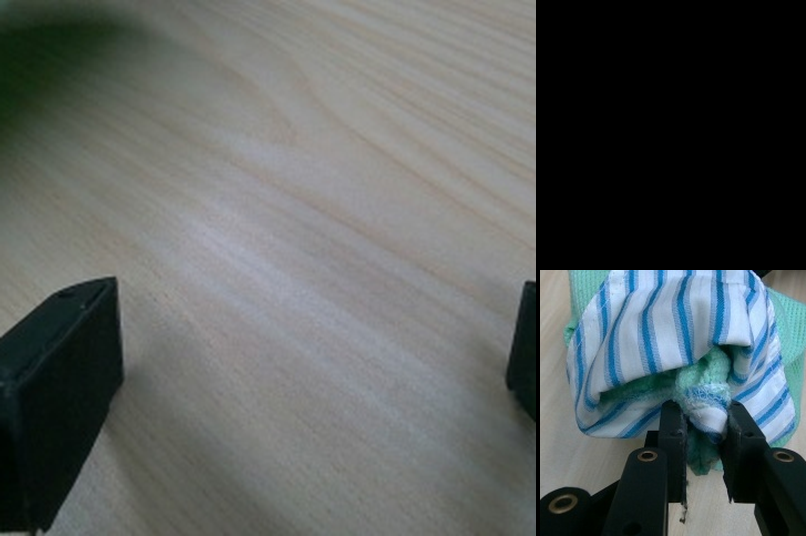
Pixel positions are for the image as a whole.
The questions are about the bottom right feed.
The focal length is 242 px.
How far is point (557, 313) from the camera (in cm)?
19.1
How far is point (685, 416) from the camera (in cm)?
9.4
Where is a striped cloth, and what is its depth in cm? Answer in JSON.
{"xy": [677, 336], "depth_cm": 8.5}
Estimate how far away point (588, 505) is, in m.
0.057
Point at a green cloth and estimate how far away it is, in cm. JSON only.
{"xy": [801, 331], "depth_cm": 13.1}
